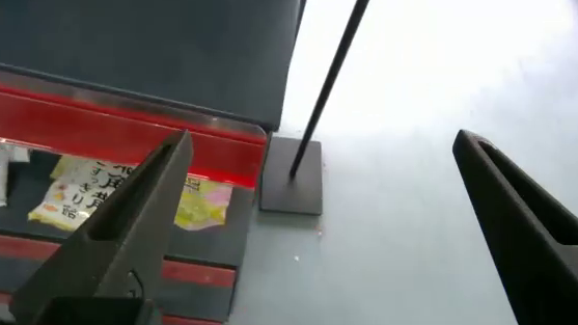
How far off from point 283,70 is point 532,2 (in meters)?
2.173

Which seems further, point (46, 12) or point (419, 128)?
point (419, 128)

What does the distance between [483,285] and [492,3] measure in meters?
1.414

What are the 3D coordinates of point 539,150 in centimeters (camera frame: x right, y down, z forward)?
(103.1, -5.2, 137.4)

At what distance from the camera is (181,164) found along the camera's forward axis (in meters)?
0.113

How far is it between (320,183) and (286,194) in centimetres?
12.0

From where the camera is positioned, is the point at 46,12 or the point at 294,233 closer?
the point at 46,12

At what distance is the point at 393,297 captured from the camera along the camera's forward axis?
1046 mm

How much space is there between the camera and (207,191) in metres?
0.478

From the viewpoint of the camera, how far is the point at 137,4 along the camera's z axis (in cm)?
22.5

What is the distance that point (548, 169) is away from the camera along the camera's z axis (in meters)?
1.343

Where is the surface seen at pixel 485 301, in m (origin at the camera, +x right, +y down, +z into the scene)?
(0.633, 0.449, 1.091)

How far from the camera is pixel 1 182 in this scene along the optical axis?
529 mm

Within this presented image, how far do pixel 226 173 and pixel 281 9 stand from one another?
0.130m

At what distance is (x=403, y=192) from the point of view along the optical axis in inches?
46.76

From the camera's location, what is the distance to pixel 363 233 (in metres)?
1.109

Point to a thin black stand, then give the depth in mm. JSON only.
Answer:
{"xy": [295, 174], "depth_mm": 1119}

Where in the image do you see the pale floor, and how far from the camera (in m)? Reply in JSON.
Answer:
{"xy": [441, 90], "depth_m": 1.401}

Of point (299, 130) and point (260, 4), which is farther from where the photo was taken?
point (299, 130)
